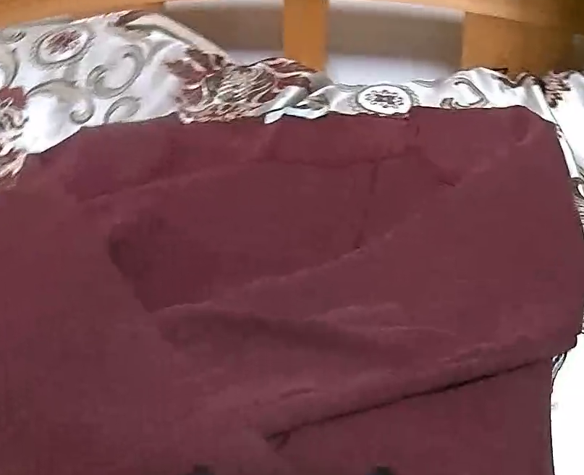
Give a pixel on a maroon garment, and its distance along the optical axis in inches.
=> (x=285, y=297), 10.7 inches
